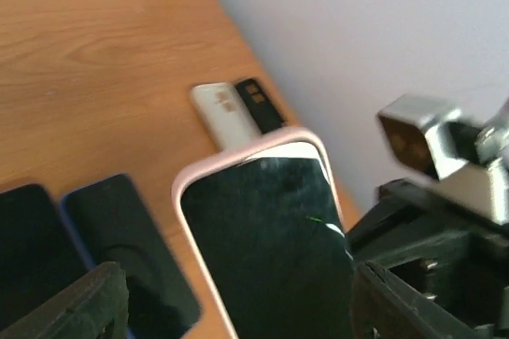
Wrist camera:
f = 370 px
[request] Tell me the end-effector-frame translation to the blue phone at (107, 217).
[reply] 10.6 centimeters to the left; 10.1 centimeters down; 17.2 centimeters forward
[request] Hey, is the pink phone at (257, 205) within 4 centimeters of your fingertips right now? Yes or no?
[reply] no
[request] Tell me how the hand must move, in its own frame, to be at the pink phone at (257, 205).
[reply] 0.9 centimeters to the right; 2.4 centimeters down; 7.3 centimeters forward
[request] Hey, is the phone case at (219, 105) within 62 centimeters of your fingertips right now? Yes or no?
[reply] yes
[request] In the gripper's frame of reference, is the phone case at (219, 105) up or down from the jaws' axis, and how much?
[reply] 7.8 centimeters down
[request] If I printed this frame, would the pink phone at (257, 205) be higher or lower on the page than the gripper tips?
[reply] higher
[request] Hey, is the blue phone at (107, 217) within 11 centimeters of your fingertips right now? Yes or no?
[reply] no
